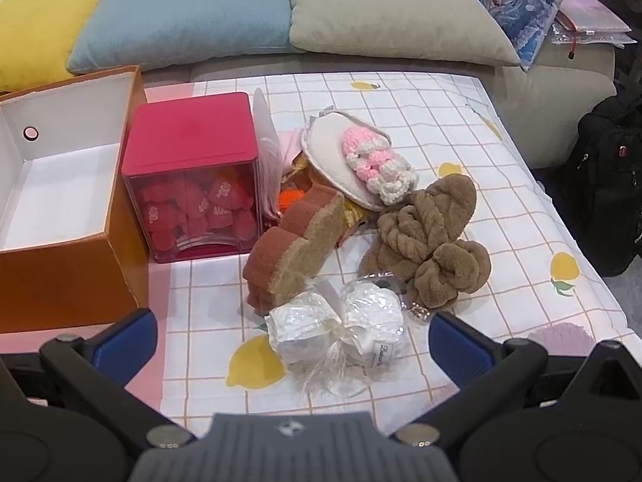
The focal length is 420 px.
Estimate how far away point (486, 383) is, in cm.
6.9
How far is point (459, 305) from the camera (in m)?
0.369
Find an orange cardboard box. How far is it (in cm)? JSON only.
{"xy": [35, 188], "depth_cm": 48.0}
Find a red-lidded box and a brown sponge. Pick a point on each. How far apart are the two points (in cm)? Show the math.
Red-lidded box: at (189, 163), depth ≈ 33.4 cm
Brown sponge: at (293, 250), depth ≈ 32.4 cm
Difference across the image ≈ 10.9 cm
Depth difference = 33.4 - 32.4 = 1.0 cm
Distance = √(difference across the image² + depth difference²) = √(10.9² + 1.0²) = 10.9 cm
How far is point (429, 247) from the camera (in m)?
0.354
